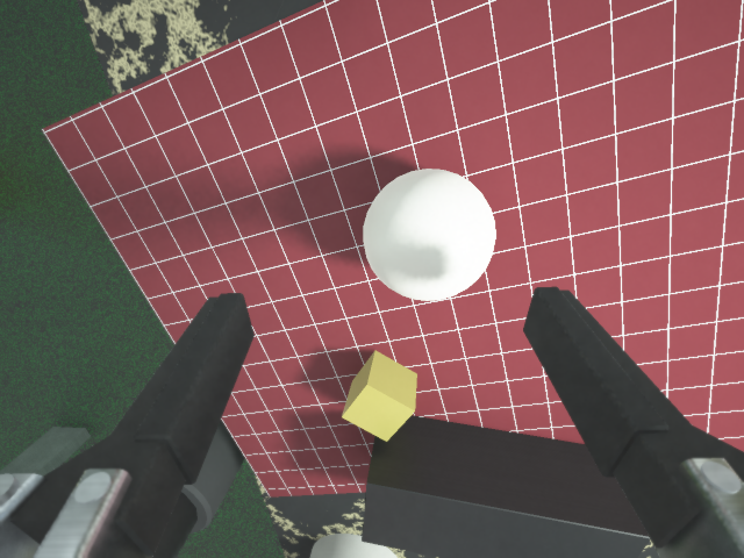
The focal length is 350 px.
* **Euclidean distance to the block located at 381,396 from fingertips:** 106 millimetres.
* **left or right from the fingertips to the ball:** Right.
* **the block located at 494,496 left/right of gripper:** Right.
